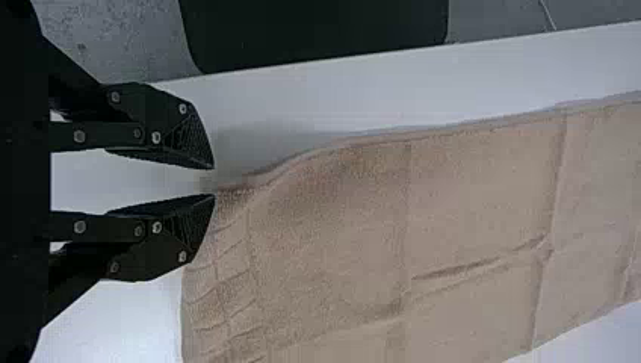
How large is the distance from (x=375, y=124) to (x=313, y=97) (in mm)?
57

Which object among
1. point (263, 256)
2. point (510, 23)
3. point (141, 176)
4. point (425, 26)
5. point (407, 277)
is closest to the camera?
point (141, 176)

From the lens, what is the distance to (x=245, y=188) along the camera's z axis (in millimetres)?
240

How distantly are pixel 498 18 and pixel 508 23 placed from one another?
0.055 m

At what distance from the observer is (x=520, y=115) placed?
0.321m

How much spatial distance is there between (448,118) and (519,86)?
0.085 metres

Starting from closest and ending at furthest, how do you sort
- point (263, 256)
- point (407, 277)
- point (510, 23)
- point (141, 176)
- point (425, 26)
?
1. point (141, 176)
2. point (263, 256)
3. point (407, 277)
4. point (425, 26)
5. point (510, 23)

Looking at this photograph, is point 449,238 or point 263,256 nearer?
point 263,256

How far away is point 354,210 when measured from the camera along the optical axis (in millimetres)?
277

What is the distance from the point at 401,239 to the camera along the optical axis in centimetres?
30.6

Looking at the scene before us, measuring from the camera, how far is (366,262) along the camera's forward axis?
0.985 feet

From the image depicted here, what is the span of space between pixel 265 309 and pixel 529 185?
295 millimetres

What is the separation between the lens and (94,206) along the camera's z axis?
21.3 centimetres

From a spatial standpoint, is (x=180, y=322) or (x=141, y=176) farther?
(x=180, y=322)

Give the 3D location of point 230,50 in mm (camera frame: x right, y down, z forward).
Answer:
(-183, -249, 629)

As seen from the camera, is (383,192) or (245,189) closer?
(245,189)

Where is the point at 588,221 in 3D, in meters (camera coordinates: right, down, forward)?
(0.335, 0.053, 0.413)

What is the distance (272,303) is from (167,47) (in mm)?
833

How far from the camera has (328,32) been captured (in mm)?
690

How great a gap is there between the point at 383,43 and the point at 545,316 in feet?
1.985

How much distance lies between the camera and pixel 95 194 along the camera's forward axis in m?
0.211

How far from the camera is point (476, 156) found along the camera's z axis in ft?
1.013

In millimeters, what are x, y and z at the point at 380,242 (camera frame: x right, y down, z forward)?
(50, 57, 298)
